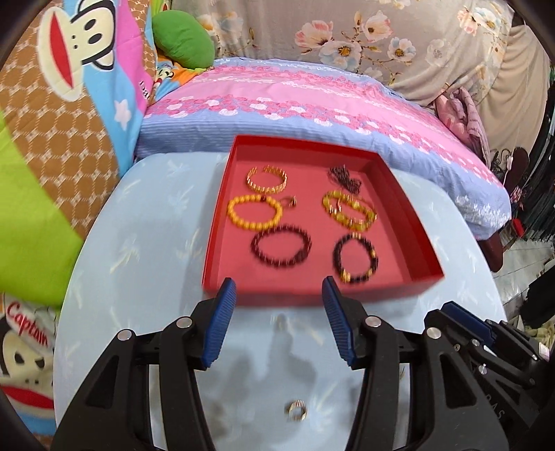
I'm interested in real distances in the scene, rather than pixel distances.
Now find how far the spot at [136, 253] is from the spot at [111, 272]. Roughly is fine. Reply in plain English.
About 4 cm apart.
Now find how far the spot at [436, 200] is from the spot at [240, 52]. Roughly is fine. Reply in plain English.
About 107 cm apart.
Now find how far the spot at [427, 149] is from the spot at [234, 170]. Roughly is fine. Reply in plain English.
About 51 cm apart.
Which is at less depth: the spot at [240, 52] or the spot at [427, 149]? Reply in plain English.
The spot at [427, 149] is in front.
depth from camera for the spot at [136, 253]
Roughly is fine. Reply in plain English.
21 cm or so.
